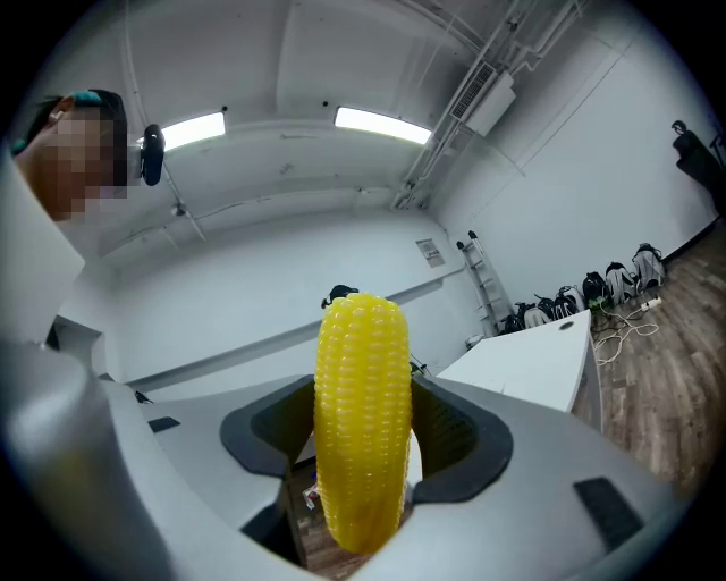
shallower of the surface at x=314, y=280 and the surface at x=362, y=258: surface at x=314, y=280
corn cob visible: True
